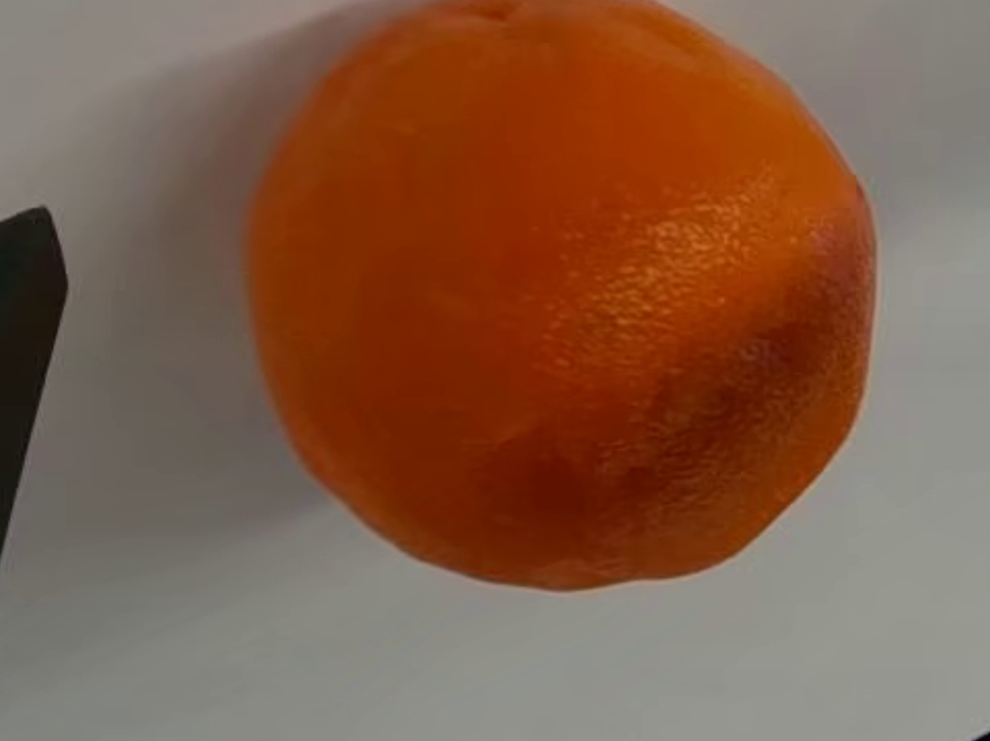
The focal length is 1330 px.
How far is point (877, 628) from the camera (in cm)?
27.4
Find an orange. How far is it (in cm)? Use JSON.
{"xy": [564, 278], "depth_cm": 13.3}
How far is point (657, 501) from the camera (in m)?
0.143
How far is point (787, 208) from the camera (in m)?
0.140
